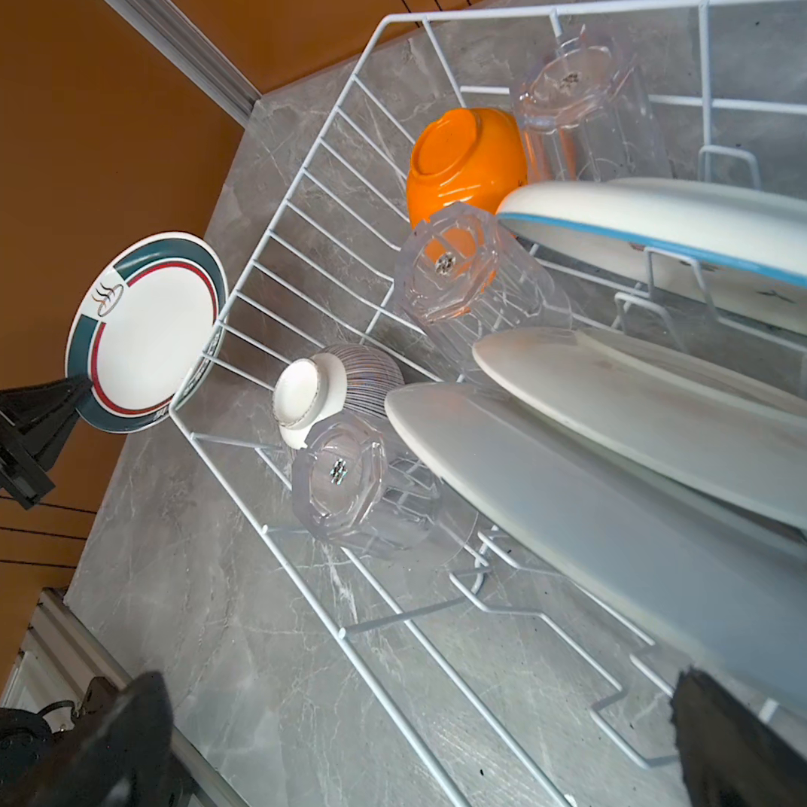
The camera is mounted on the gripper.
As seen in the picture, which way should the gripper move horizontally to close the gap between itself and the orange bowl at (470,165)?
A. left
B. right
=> B
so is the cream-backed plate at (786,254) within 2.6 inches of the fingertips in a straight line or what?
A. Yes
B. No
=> B
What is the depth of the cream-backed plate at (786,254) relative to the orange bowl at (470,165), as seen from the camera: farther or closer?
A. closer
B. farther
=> A
